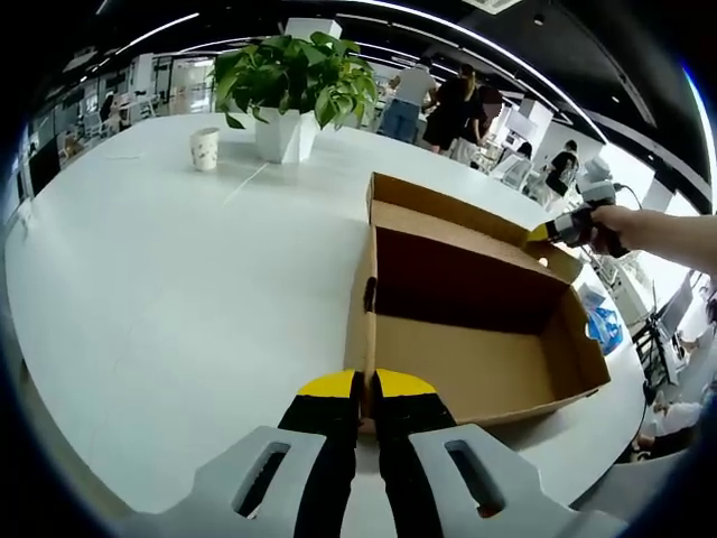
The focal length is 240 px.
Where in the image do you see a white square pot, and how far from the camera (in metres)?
[285, 137], 0.411 metres

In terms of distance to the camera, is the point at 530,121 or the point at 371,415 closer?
the point at 371,415

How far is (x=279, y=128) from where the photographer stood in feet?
1.283

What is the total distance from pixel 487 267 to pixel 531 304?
118 mm

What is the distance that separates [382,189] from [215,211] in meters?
0.251

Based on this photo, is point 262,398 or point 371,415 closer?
point 371,415

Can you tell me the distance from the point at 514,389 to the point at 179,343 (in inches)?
13.56

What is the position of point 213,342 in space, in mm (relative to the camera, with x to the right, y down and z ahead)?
(-139, 68, 173)

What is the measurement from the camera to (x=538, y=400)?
190 mm

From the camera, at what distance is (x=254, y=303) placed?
0.215 m

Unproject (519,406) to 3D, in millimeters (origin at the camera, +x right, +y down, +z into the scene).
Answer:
(165, 151, 184)

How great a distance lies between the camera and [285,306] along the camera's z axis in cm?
22.3

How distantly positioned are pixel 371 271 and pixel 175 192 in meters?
0.406

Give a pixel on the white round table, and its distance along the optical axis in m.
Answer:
[169,291], 0.188 m

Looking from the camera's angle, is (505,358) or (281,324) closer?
(281,324)

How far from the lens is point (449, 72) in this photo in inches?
165.89

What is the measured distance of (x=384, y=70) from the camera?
4.624 m

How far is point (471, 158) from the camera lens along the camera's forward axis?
251.6 cm

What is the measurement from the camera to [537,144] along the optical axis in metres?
4.544
